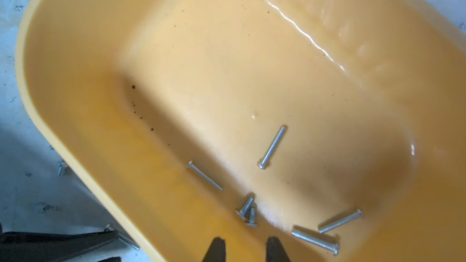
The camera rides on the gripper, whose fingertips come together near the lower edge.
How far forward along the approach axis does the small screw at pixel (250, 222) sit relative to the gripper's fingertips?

51 mm

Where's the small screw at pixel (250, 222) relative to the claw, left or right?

right

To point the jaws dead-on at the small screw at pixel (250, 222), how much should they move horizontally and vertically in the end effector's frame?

right by 12 mm, then down by 40 mm

